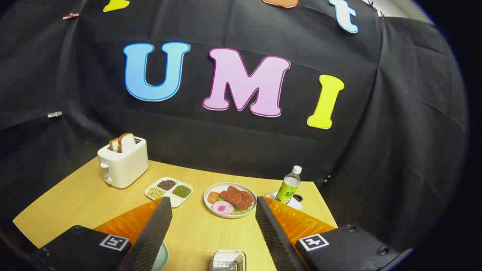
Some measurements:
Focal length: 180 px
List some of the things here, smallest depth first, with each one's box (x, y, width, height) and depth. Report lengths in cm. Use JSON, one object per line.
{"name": "green label bottle", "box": [276, 165, 26, 39], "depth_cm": 52.2}
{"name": "white toaster", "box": [97, 137, 51, 52], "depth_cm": 58.1}
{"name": "plate of food", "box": [204, 182, 53, 37], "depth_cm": 61.5}
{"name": "bread slice", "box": [118, 133, 18, 20], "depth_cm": 65.4}
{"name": "yellow letter I", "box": [307, 74, 37, 56], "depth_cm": 67.4}
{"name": "purple letter M", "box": [203, 48, 87, 69], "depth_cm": 69.6}
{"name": "blue letter U", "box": [123, 42, 68, 59], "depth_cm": 69.6}

